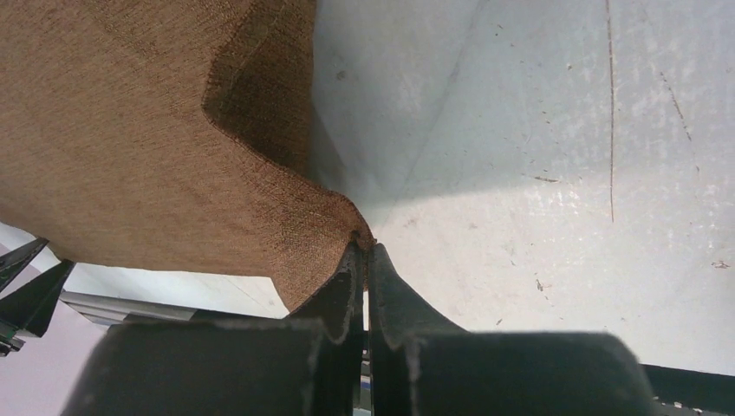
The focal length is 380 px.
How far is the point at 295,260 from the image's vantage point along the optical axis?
0.579 feet

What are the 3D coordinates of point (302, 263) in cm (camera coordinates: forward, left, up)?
(17.4, 3.2, -2.6)

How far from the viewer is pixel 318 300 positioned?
0.090m

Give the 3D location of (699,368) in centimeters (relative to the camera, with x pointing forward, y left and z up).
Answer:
(15.9, -14.1, -6.9)

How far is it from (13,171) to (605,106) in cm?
39.2

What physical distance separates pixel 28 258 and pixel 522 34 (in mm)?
470

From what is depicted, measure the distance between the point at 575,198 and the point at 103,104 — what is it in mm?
216

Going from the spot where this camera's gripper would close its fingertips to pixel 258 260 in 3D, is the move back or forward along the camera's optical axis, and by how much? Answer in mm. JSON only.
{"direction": "forward", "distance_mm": 89}

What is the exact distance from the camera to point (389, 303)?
8.8 centimetres

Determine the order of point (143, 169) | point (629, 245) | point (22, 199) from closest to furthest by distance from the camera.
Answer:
point (629, 245) → point (143, 169) → point (22, 199)

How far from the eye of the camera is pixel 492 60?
0.104 m

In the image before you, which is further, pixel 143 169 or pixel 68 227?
pixel 68 227

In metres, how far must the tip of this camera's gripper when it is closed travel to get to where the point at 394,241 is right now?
0.029

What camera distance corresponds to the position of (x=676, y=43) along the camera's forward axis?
0.283 feet

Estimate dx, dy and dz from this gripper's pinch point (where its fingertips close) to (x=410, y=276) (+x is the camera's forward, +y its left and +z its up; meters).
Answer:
(0.041, -0.022, -0.018)

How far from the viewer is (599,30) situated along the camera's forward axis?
0.090 meters

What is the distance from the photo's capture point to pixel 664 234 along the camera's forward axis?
0.121 meters

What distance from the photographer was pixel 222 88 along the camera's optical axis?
0.124m

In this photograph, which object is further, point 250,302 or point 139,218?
point 250,302

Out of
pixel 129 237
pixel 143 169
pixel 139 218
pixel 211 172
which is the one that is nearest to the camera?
pixel 211 172

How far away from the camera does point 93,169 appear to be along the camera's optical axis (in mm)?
238

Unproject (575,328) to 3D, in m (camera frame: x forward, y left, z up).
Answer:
(0.171, -0.095, -0.056)

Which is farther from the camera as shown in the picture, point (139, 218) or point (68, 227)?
point (68, 227)

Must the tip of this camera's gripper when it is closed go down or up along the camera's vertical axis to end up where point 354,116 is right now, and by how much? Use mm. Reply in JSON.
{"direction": "up", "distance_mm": 50}

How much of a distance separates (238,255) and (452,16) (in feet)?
0.650

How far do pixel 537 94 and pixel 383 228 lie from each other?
89 mm

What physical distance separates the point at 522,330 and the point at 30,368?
0.734 m
